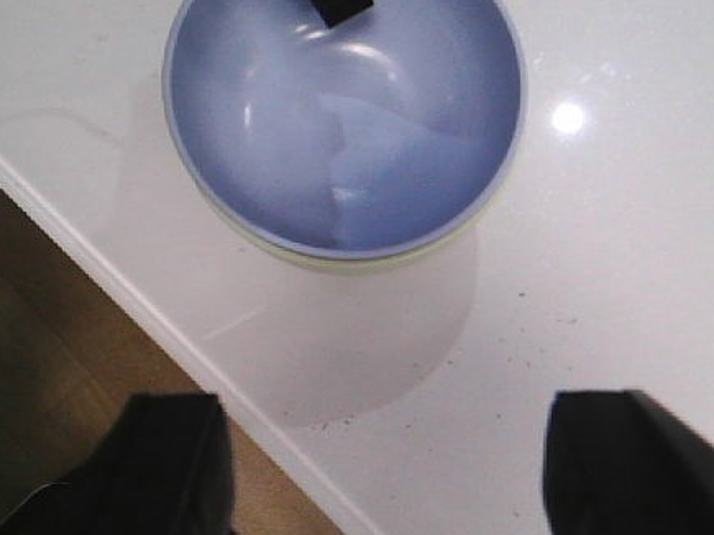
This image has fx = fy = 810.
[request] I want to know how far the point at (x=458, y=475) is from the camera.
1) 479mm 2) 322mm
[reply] 2
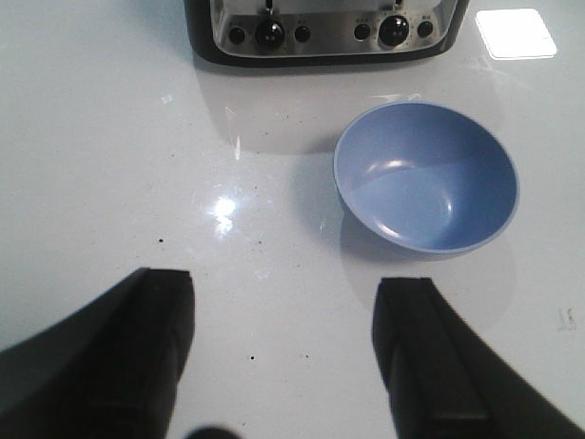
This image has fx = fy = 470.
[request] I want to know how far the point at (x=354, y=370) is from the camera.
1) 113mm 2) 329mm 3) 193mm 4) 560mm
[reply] 2
